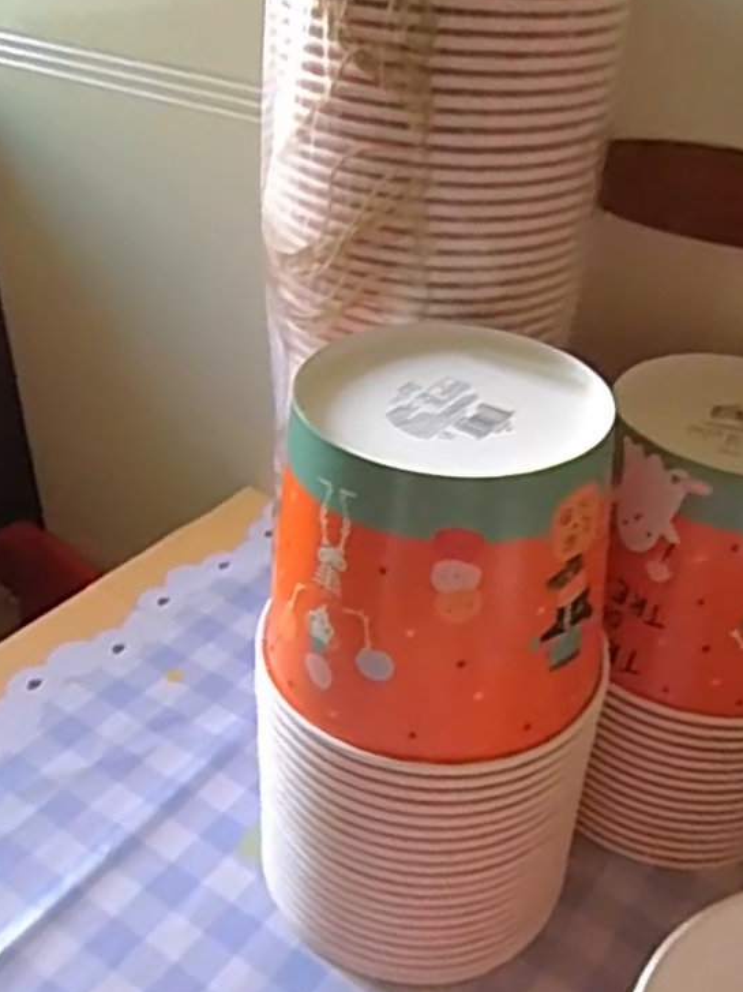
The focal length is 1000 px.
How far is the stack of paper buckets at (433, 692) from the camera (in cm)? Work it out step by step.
Edge pixels: (457, 325), (409, 984)
Actual size ≈ 31.6 cm
Size in the image = √((457 − 409)² + (984 − 325)²) = 661 px
Distance from the camera = focal length × actual size / size in the image = 1000 × 31.6 / 661 = 47.8 cm
